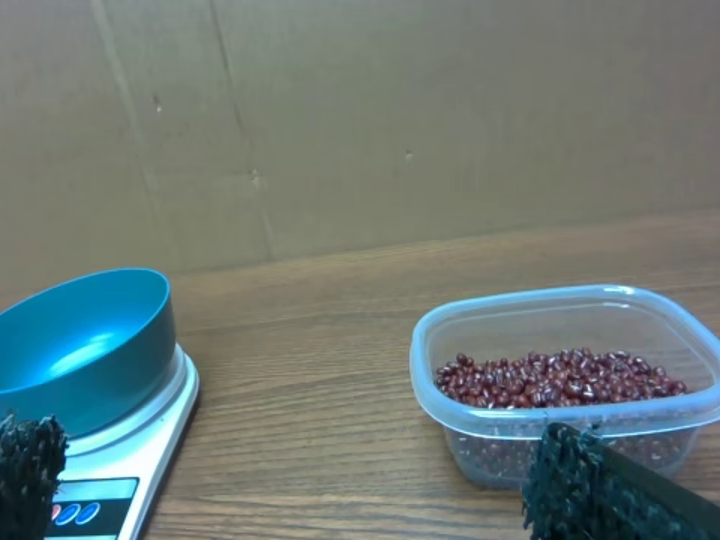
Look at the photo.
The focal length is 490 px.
Lining the jaws up with the scale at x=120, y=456 requires a translation of 13 cm left and 19 cm down.
Measured at the fingertips, my distance to the bowl at x=60, y=377 is 26 cm.
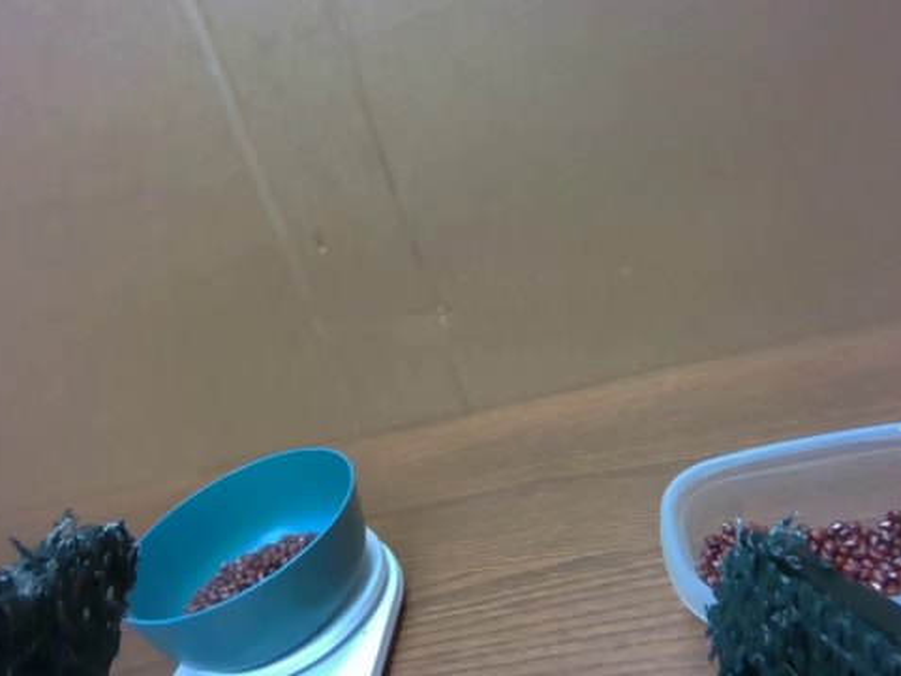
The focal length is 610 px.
Lining the jaws up with the scale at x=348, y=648 requires a translation of 5 cm left and 26 cm down.
Measured at the fingertips, my distance to the blue bowl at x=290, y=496 is 41 cm.
